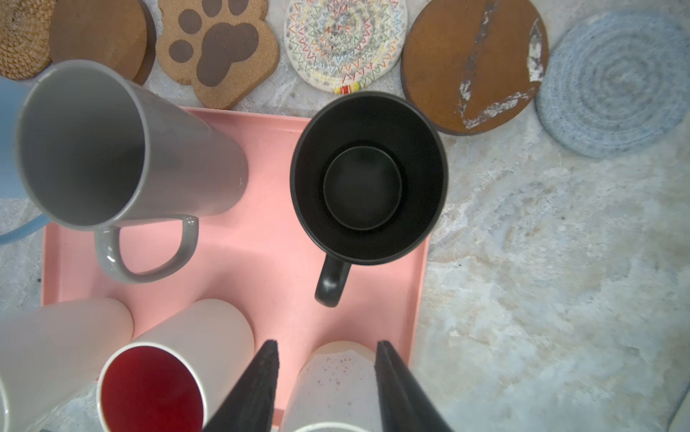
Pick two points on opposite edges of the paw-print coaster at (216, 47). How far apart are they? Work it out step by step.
True span ≈ 12.1 cm
Edge pixels: (156, 54), (279, 54)
Span in the image = 279 − 156 = 123 px
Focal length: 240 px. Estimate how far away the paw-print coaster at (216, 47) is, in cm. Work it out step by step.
Distance = focal length × true span ÷ span in the image = 240 × 12.1 ÷ 123 = 23.6 cm
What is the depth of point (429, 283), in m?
0.218
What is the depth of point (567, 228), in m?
0.201
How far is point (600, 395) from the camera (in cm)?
20.5
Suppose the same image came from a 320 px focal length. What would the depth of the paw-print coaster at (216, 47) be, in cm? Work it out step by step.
Distance = focal length × true span ÷ span in the image = 320 × 12.1 ÷ 123 = 31.5 cm
